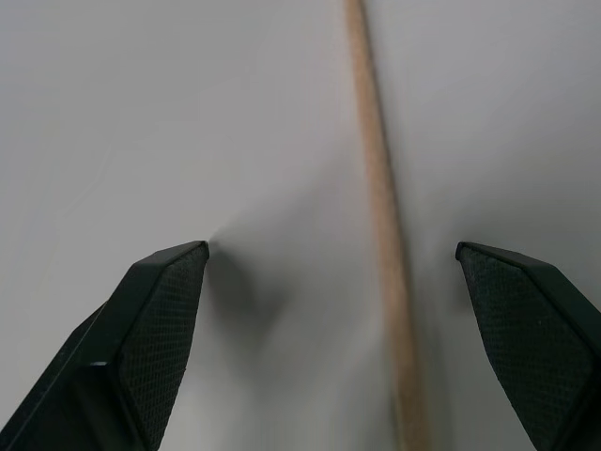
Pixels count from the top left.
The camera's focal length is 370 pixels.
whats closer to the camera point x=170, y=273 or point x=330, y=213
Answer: point x=170, y=273
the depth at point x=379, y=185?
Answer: 107 millimetres
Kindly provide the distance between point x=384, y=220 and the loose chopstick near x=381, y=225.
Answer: 2 millimetres
